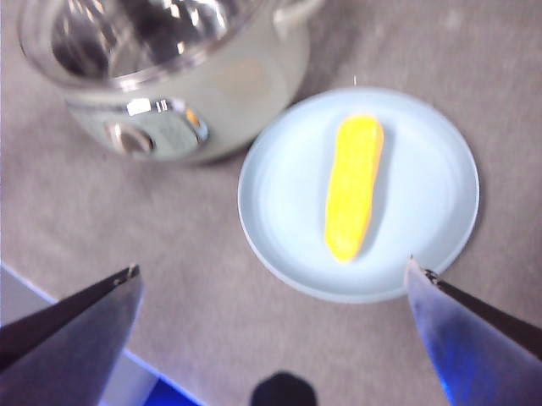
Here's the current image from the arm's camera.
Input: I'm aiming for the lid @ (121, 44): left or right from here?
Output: Left.
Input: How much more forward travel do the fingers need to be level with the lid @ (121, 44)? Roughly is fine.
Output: 13 inches.
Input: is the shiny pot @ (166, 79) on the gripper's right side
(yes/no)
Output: No.
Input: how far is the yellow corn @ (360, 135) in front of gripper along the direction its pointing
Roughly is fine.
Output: 8 inches.
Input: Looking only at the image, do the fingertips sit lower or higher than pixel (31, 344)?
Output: Higher.
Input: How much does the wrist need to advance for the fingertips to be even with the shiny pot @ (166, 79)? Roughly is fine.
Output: 7 inches.
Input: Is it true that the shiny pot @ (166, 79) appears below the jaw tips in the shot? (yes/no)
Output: No.
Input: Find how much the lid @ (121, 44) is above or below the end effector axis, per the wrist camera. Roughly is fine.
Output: 3 inches up.
